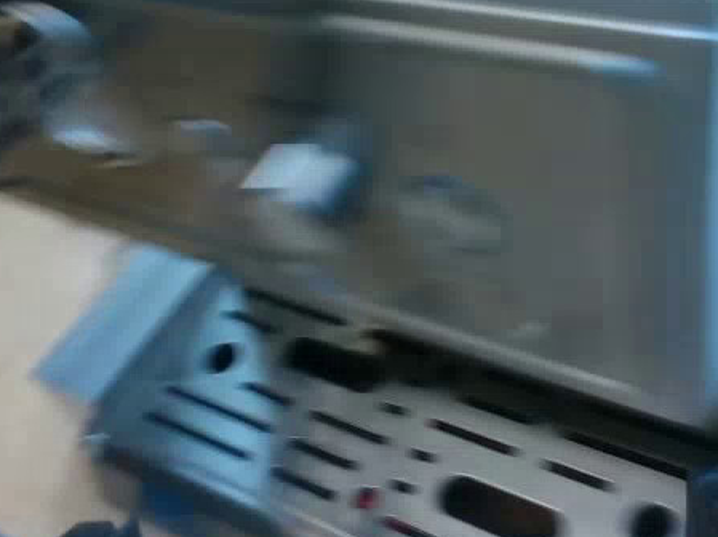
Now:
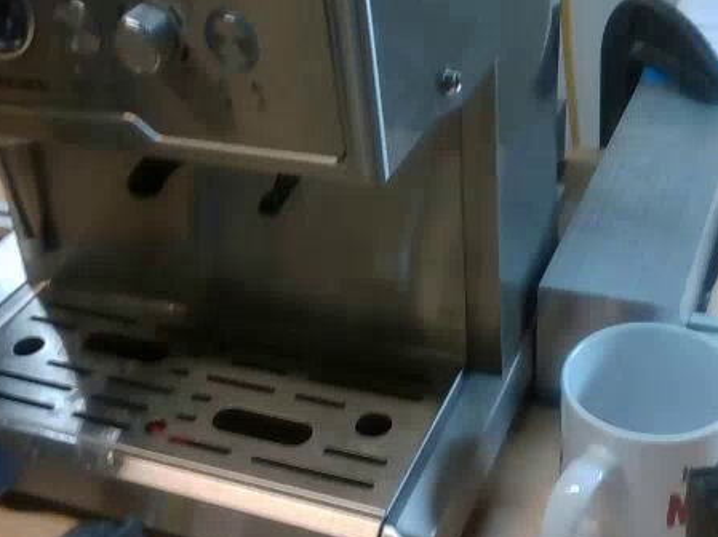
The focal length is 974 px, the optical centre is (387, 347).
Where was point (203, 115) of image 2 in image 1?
[409, 288]
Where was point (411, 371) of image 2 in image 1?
[703, 438]
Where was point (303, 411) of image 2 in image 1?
[553, 491]
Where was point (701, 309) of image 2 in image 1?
out of view
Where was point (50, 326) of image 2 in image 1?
[247, 327]
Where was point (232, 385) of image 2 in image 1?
[463, 439]
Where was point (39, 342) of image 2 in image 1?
[234, 352]
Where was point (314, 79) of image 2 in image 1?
[598, 287]
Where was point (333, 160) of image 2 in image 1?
[625, 384]
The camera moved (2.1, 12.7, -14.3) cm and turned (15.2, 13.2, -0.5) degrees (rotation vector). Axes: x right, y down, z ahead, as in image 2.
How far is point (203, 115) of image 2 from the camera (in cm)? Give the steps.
Same point in image 1: (409, 288)
Lens distortion: small
Without the rotation = (409, 288) rotated by (-15.2, -13.2, 0.5) degrees = (178, 551)
Parallax in y = 551 - 115 = 436 px
Pixels from centre = 551 - 347 = 204 px
Depth = (focal length · move down - pixels from centre · move ahead) / parallax = (974 · 12.7 - 204 · (-14.3)) / 436 = (12369.8 - (-2917.2)) / 436 = 15287 / 436 = 35.1 cm
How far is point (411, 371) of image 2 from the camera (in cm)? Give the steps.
Same point in image 1: (703, 438)
Lens distortion: small
Without the rotation = (703, 438) rotated by (-15.2, -13.2, 0.5) degrees = (477, 704)
Parallax in y = 704 - 371 = 333 px
Pixels from centre = 704 - 347 = 357 px
Depth = (focal length · move down - pixels from centre · move ahead) / parallax = (974 · 12.7 - 357 · (-14.3)) / 333 = (12369.8 - (-5105.1)) / 333 = 17474.9 / 333 = 52.5 cm
